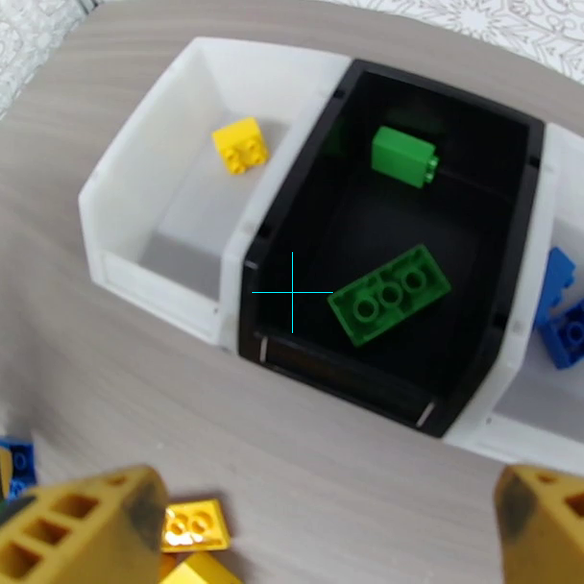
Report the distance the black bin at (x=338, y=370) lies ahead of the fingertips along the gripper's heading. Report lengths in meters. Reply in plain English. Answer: It's 0.102 metres.
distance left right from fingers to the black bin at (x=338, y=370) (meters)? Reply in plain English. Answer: Probably 0.001 metres to the left.
